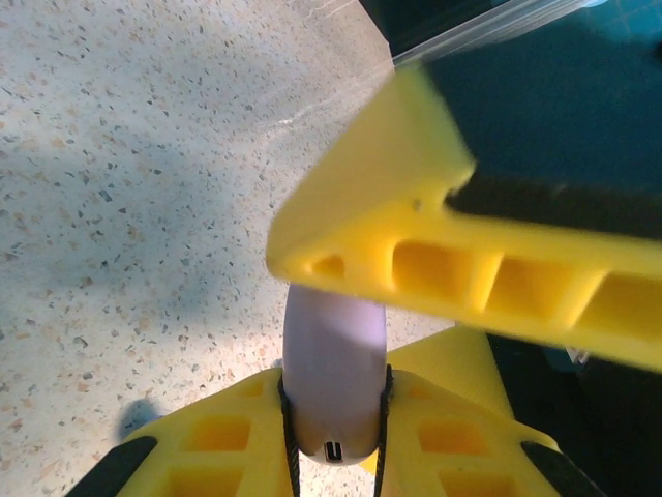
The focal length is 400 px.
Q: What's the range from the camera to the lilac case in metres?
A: 0.075 m from the camera.
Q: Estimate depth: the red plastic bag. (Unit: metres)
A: I can't tell, because I don't see any red plastic bag.
